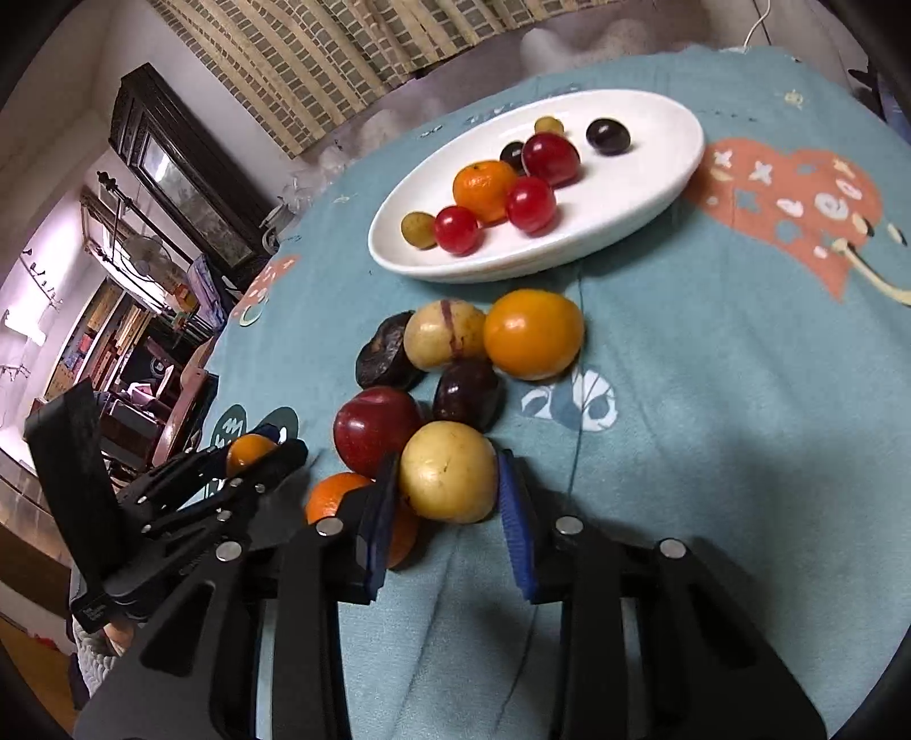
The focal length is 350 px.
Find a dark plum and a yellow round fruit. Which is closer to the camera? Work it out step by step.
Dark plum: at (467, 393), depth: about 13.5 cm
Yellow round fruit: at (447, 473), depth: about 11.0 cm
Comparison: 11.0 < 13.5
Answer: yellow round fruit
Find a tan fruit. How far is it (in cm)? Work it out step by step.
Pixel: (444, 333)
Endpoints: (436, 300), (452, 360)
Span in the image = sqrt((452 - 436)^2 + (360 - 300)^2) = 62 px
True span: about 2.7 cm
Depth = focal length * true span / span in the image = 350 * 2.7 / 62 = 15.2 cm
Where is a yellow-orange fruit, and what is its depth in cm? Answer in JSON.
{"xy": [533, 333], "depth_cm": 12.4}
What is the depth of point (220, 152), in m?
1.10
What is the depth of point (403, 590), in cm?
12.2
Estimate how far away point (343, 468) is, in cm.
17.9
